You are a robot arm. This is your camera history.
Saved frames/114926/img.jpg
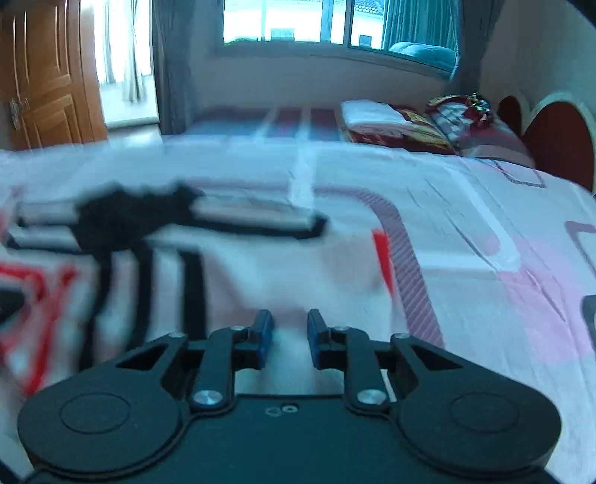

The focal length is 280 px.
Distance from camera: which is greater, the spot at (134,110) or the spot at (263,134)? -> spot at (134,110)
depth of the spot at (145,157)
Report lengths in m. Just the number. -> 0.37
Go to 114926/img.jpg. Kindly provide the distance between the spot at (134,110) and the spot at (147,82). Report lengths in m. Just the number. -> 0.40
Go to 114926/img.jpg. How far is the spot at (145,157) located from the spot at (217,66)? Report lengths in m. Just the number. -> 1.52
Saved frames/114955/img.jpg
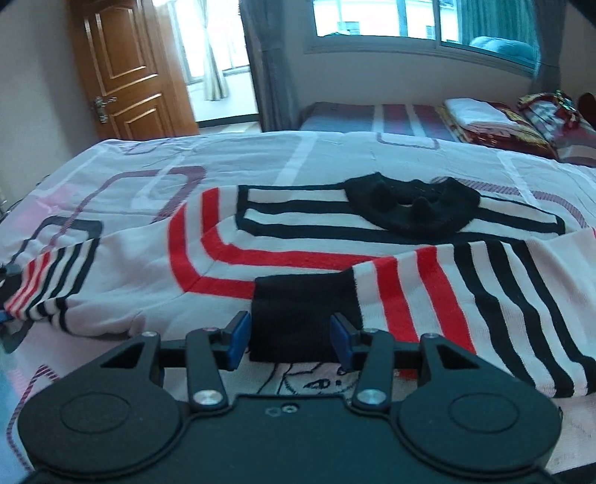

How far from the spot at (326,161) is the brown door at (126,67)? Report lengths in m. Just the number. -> 1.87
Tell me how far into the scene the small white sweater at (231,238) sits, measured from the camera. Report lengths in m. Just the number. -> 0.27
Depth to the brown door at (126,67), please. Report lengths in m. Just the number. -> 1.31
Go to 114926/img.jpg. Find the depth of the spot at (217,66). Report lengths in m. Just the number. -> 1.44
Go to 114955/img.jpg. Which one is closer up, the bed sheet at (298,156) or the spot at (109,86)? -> bed sheet at (298,156)
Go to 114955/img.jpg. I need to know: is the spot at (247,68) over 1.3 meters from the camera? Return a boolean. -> true
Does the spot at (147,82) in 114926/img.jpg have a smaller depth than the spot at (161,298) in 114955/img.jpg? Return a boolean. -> false
